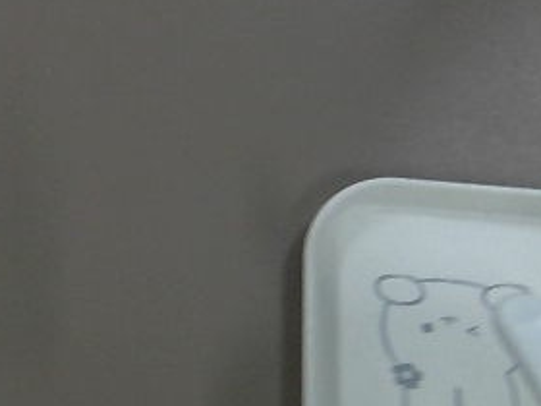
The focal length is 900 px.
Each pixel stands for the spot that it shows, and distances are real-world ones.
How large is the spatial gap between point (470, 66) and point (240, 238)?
0.125m

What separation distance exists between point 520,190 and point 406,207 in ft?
0.144

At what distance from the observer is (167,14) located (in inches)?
15.23

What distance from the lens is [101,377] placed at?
330 mm

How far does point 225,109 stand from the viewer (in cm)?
37.5

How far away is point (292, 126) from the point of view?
377 millimetres

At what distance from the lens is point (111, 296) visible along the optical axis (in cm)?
34.1

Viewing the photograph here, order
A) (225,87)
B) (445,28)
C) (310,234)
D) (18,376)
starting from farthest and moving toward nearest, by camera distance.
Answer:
(445,28), (225,87), (310,234), (18,376)

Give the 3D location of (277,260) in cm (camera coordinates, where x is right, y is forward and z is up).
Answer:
(0.2, 35.6, -2.2)

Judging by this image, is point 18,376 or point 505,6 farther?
point 505,6

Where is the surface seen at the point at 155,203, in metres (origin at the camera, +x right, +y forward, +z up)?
(-0.046, 0.356, 0.000)

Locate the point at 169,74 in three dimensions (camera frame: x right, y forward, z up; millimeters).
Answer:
(-42, 377, 54)

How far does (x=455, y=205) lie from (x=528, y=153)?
0.042 meters

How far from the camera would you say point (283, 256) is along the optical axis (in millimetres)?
357

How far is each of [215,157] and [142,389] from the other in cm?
9.9

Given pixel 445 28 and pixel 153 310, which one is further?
pixel 445 28

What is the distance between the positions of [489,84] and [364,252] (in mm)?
94

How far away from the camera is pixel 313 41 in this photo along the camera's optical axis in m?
0.392

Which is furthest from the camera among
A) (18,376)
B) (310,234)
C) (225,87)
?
(225,87)

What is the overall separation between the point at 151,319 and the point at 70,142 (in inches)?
3.19

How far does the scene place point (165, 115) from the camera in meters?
0.370

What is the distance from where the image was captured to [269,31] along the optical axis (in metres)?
0.391
